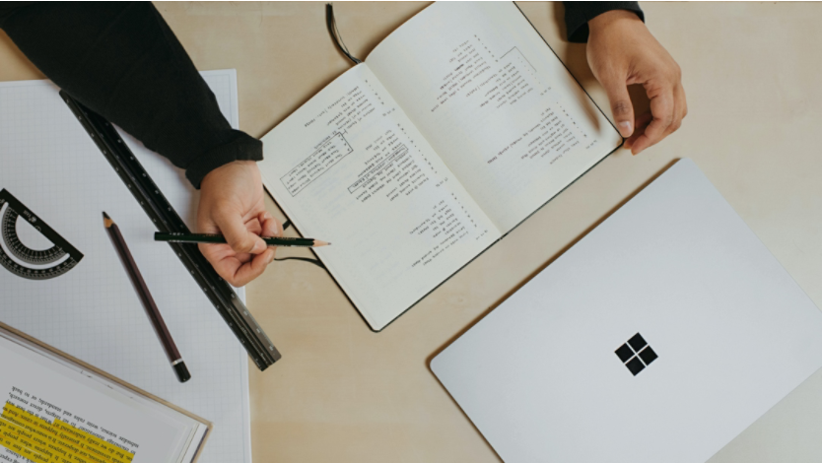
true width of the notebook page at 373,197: 140 millimetres
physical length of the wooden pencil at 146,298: 168 millimetres
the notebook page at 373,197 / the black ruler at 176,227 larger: The black ruler
